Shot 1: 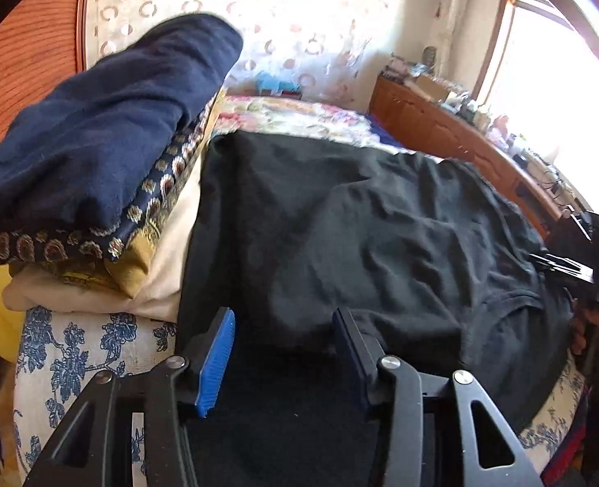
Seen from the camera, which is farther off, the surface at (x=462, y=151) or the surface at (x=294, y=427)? surface at (x=462, y=151)
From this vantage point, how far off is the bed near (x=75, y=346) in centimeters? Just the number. 9.2
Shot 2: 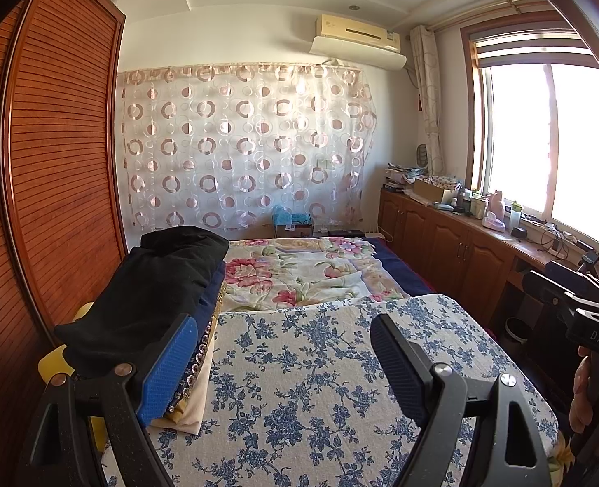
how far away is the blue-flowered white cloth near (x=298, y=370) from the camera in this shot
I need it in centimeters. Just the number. 32.9
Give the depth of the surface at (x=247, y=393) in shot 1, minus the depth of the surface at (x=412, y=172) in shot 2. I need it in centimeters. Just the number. -175.2
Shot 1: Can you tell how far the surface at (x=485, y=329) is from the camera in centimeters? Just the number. 15.5
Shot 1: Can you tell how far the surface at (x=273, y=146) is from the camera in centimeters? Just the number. 23.0
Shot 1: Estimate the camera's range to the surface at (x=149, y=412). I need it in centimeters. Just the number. 4.6
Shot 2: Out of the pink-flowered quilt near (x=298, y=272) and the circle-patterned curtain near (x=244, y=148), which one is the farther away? circle-patterned curtain
